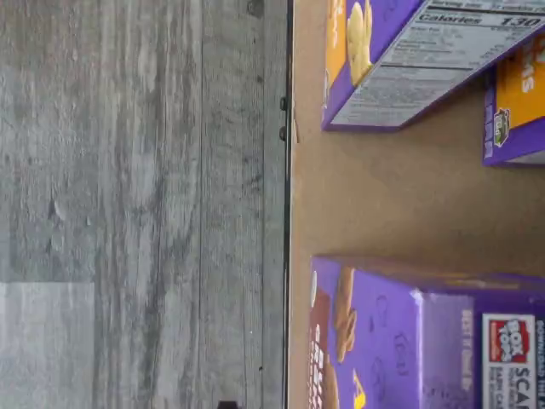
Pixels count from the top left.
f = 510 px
Input: What's the depth of the spot at pixel (10, 177) in this frame?
1: 18 centimeters 2: 38 centimeters 3: 78 centimeters
Output: 2
Input: Depth to the spot at pixel (505, 192), please.
1: 18 centimeters 2: 33 centimeters
Output: 2
Input: How far is it from the spot at pixel (363, 394) over to the spot at pixel (126, 78)?
1: 66 centimeters 2: 14 centimeters 3: 30 centimeters 4: 7 centimeters
Output: 3
Input: checking depth order, the spot at pixel (363, 394) or the spot at pixel (126, 78) nearer the camera?
1: the spot at pixel (126, 78) 2: the spot at pixel (363, 394)
Output: 2
Input: What's the depth of the spot at pixel (332, 389) in this frame?
1: 15 centimeters 2: 22 centimeters
Output: 2
